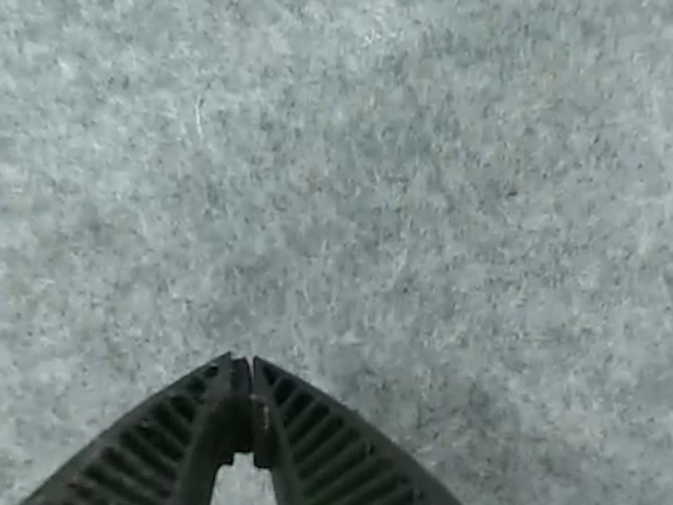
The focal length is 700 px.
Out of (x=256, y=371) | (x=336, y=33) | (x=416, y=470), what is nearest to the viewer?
(x=416, y=470)

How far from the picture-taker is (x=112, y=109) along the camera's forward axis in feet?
0.475

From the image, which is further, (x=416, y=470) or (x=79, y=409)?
(x=79, y=409)

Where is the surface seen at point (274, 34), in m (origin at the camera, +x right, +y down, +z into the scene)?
(-0.013, -0.047, 0.152)

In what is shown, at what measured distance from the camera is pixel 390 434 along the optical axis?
153 millimetres

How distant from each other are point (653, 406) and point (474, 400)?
4.4cm

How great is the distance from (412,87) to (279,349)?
0.064 m

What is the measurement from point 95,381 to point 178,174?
4.6 cm

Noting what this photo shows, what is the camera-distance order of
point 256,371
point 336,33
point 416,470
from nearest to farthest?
point 416,470
point 256,371
point 336,33

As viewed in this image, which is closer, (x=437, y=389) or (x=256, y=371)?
(x=256, y=371)

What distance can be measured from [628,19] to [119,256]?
12.8 centimetres

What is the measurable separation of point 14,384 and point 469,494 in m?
0.100

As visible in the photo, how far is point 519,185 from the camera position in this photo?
0.163 meters

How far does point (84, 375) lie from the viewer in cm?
14.0

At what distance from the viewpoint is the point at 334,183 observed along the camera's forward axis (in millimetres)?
153

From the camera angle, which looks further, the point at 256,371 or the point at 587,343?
the point at 587,343

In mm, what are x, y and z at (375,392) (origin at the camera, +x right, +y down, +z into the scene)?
(8, 31, 153)

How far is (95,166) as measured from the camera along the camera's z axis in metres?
0.143

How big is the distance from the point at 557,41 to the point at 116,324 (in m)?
0.117

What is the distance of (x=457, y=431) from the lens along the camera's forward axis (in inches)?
6.16

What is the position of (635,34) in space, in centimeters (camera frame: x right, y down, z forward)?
(6.9, -5.0, 17.1)

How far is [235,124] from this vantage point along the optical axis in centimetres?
14.9

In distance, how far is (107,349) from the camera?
14.2 centimetres
